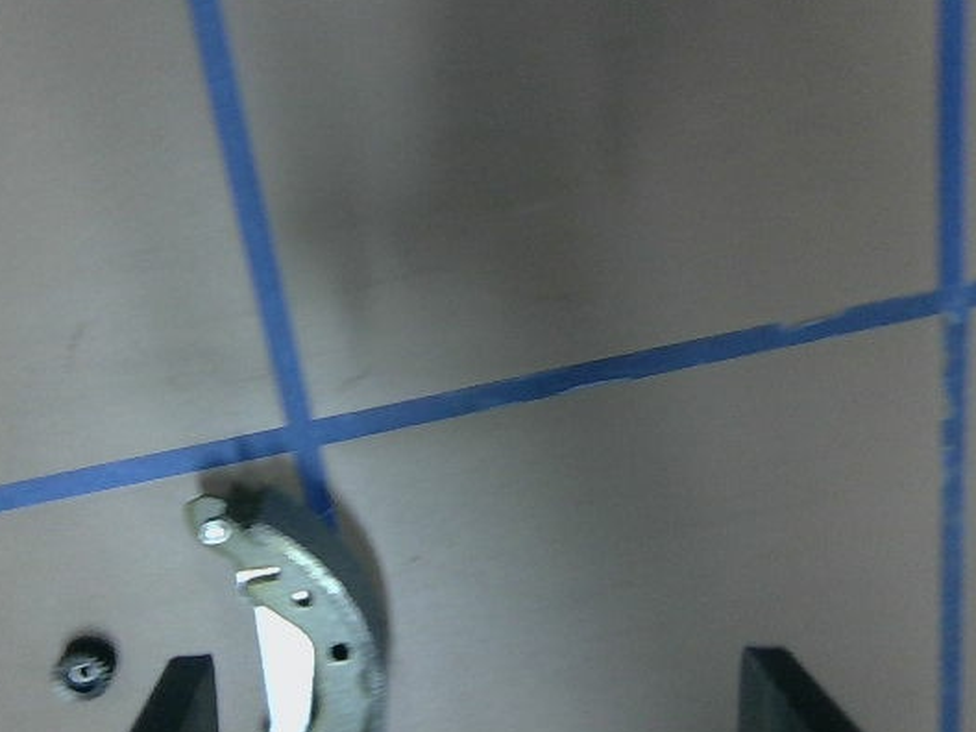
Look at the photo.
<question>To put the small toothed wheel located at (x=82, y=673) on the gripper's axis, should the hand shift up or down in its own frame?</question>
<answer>Down.</answer>
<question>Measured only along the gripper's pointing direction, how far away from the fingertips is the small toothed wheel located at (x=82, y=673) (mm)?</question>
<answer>Approx. 157 mm.</answer>
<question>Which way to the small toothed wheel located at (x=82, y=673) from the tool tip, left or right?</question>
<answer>Left.</answer>
